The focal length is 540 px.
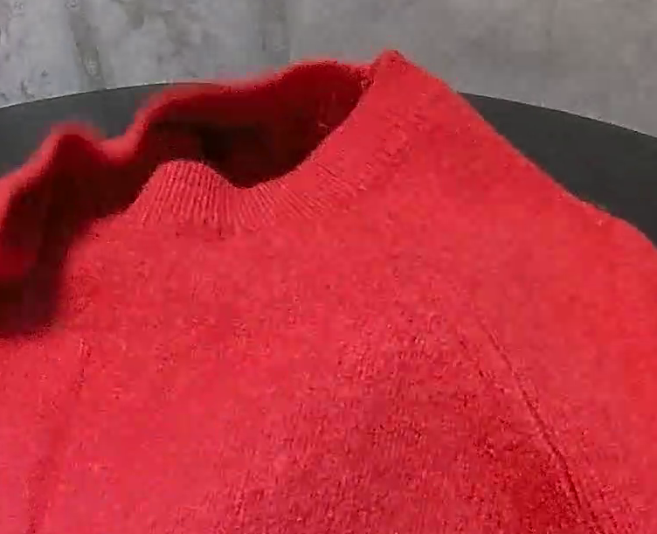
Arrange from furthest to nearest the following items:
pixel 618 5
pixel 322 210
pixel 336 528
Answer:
pixel 618 5
pixel 322 210
pixel 336 528

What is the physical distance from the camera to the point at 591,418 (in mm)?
126

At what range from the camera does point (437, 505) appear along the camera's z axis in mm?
111

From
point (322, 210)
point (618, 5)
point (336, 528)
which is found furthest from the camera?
point (618, 5)

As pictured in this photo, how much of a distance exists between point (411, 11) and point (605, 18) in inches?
5.20

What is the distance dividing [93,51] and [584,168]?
15.95 inches

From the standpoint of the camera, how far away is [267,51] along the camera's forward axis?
393mm

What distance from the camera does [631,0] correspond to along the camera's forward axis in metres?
0.28

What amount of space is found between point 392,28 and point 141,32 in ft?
0.68

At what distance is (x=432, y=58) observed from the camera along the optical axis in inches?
14.13

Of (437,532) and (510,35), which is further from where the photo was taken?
(510,35)

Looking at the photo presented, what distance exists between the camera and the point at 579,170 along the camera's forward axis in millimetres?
270

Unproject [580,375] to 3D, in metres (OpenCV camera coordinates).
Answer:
(0.072, 0.027, 0.137)

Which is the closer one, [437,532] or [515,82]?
[437,532]

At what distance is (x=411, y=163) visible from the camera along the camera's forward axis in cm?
21.0

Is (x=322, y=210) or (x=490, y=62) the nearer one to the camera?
(x=322, y=210)

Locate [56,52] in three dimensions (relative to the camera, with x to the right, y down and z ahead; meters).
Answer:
(-0.248, -0.218, 0.436)

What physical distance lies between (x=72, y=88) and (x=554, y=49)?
0.41 m

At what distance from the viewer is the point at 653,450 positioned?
119 mm

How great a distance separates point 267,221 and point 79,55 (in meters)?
0.37

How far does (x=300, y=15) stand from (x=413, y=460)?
0.34 m

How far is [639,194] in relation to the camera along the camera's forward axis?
0.837ft

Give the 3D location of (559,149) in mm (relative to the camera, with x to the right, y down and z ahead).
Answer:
(133, -73, 288)
